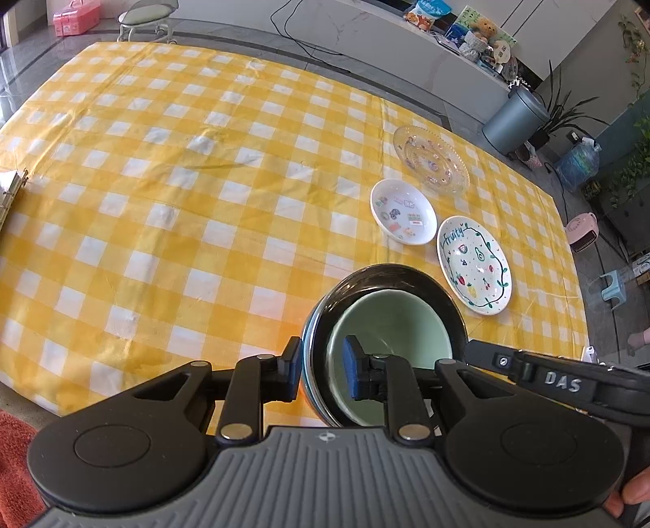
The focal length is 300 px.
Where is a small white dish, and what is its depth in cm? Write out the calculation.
Pixel: (402, 211)
Opposite edges: (375, 185), (430, 240)
Apparent span = √((430 − 375)² + (240 − 185)²) = 78 px
Actual span ≈ 10.0 cm
Depth = focal length × actual span / apparent span = 300 × 10.0 / 78 = 38.5 cm
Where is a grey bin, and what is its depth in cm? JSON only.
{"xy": [518, 120], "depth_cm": 128.9}
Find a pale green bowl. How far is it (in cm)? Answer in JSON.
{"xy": [389, 321], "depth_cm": 20.1}
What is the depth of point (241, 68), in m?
0.414
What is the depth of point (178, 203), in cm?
28.6
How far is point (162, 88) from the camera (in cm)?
34.4
